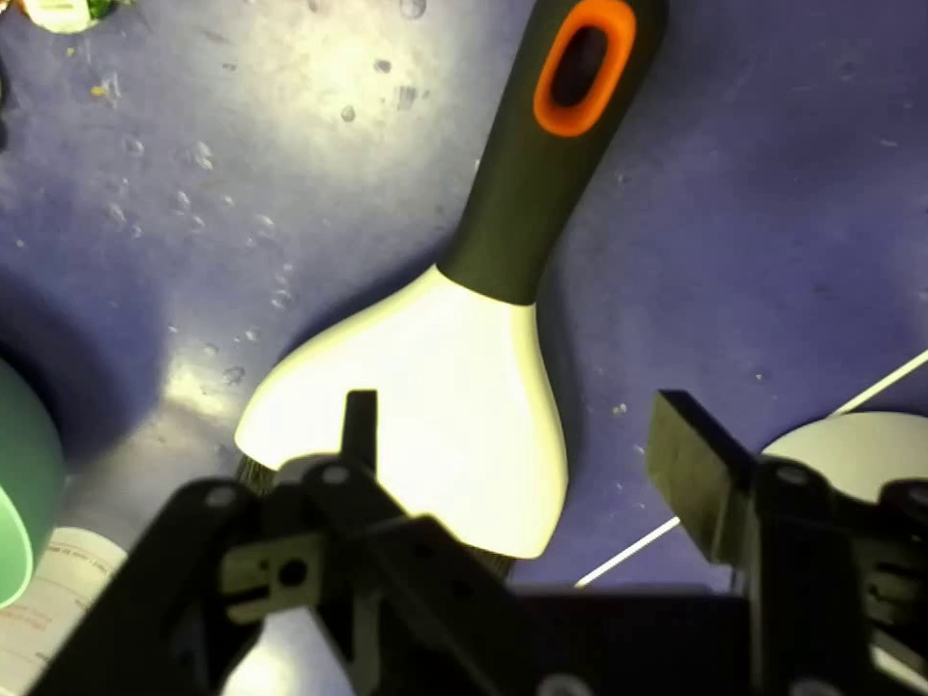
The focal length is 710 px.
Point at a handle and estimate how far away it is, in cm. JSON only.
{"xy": [590, 44], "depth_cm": 20.6}
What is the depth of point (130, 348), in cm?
32.6
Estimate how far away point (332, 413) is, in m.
0.294
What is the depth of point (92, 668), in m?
0.081
